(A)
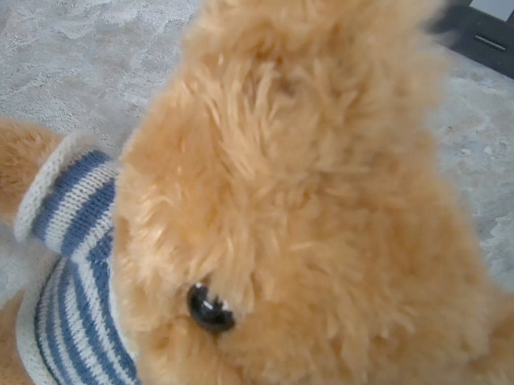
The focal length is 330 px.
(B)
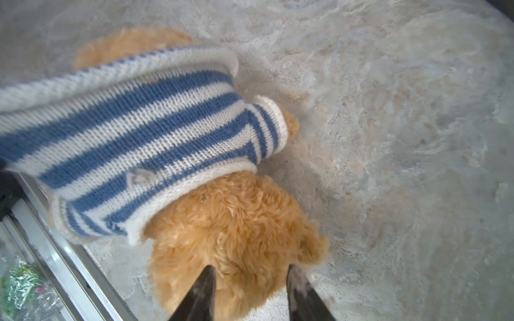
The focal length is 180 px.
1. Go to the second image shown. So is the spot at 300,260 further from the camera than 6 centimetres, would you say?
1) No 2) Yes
2
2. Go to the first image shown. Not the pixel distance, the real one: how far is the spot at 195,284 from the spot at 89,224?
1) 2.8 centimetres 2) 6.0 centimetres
2
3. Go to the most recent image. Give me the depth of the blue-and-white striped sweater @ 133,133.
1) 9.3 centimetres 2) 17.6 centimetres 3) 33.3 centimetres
1
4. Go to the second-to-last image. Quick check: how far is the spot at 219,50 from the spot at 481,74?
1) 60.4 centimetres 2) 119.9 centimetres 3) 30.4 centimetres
3
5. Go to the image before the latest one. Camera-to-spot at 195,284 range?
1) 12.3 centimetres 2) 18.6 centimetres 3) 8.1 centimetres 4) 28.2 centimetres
3
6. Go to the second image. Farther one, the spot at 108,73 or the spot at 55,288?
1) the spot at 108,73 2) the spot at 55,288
2
